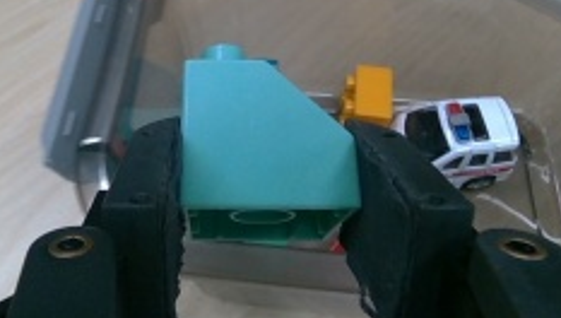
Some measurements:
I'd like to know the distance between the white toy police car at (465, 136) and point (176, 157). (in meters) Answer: 0.200 meters
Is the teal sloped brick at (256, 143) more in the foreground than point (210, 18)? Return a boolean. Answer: true
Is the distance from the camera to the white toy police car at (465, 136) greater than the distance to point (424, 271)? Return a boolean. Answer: true
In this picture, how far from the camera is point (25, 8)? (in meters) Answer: 0.345 meters
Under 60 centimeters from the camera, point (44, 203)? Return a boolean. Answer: true
